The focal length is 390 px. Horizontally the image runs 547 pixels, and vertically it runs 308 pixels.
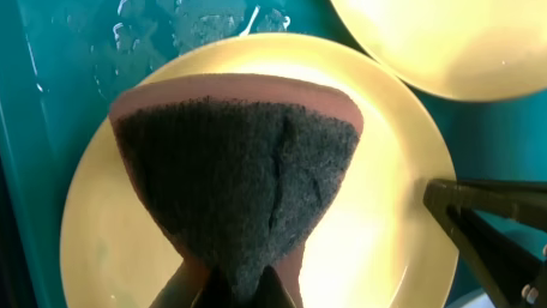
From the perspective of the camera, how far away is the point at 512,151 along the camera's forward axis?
23.5cm

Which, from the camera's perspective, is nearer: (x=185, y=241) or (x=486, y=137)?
(x=185, y=241)

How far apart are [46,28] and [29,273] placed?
104 mm

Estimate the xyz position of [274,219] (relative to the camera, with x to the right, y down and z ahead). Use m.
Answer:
(0.000, 0.015, 0.087)

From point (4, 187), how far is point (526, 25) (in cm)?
26.5

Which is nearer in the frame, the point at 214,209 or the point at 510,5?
the point at 214,209

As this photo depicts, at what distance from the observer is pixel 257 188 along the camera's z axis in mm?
85

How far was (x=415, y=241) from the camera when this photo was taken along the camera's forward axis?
0.212 meters

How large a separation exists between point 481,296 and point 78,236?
210 millimetres

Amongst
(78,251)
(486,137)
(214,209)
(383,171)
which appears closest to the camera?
(214,209)

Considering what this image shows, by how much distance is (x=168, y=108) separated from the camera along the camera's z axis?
0.267 feet

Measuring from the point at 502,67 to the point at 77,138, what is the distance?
0.714ft

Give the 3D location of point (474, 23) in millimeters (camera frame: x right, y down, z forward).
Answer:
(105, -69, 211)

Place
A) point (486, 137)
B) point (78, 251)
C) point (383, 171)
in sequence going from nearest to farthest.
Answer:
point (78, 251)
point (383, 171)
point (486, 137)

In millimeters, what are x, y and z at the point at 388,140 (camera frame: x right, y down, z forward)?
(57, -7, 201)

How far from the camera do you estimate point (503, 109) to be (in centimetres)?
23.1

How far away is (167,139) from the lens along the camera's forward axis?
0.083 metres

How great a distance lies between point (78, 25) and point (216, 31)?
61 mm

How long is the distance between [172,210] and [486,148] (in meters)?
0.204

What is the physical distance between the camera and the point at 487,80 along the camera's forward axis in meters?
0.212

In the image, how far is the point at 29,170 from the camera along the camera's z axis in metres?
0.155

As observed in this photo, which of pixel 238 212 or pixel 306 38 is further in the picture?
pixel 306 38

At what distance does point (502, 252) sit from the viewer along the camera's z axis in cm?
18.7
